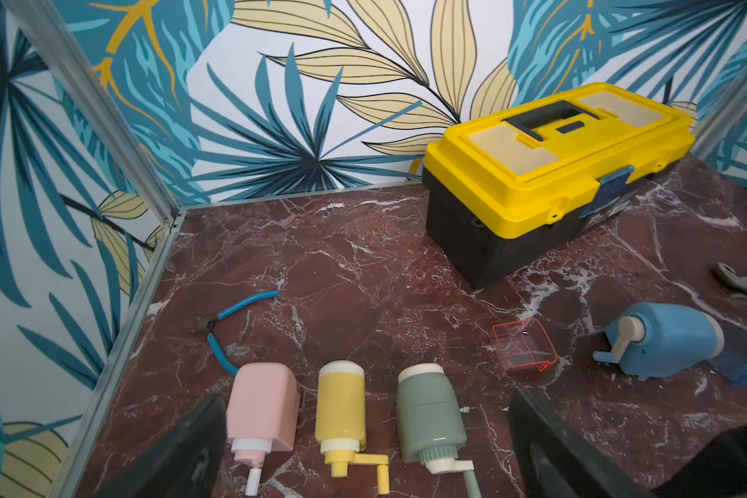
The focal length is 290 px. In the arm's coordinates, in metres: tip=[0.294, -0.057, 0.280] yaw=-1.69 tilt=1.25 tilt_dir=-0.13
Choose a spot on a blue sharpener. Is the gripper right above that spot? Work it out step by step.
Blue sharpener: pixel (662, 343)
Spot straight below the gripper: (362, 496)
Offset right in the image: about 0.319 m
Offset up in the image: about 0.111 m
Image right, in the arm's axes = (cos(yaw), sin(yaw)) = (cos(-1.69), sin(-1.69)) = (-0.119, -0.993)
Image up, in the arm's axes = (-sin(yaw), cos(yaw)) = (0.993, -0.119)
Move = offset right * image right + offset up * image up = 0.319 * (-0.119, -0.993) + 0.111 * (0.993, -0.119) = (0.072, -0.330) m
Target = tip + move = (0.294, -0.057) + (0.072, -0.330) = (0.366, -0.387) m
Length of the move = sqrt(0.072^2 + (-0.330)^2) = 0.338 m
Lined up (within 0.02 m)? 0.338 >= 0.02, so no
